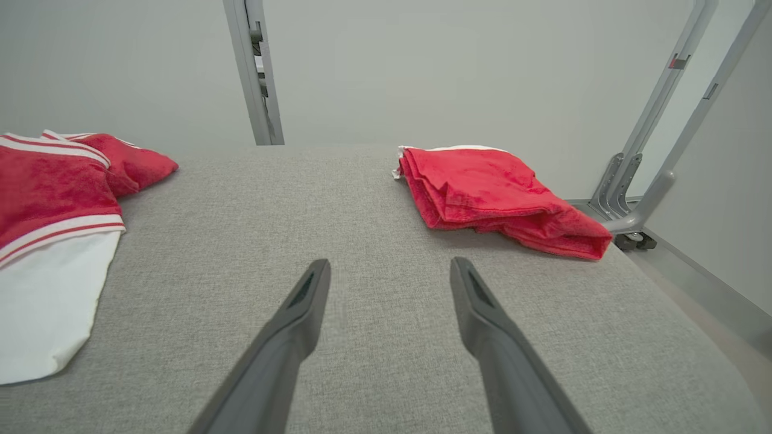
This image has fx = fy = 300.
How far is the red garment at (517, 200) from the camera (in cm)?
25.7
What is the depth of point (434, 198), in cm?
23.8
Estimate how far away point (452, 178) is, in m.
0.253
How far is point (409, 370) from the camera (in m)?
0.172
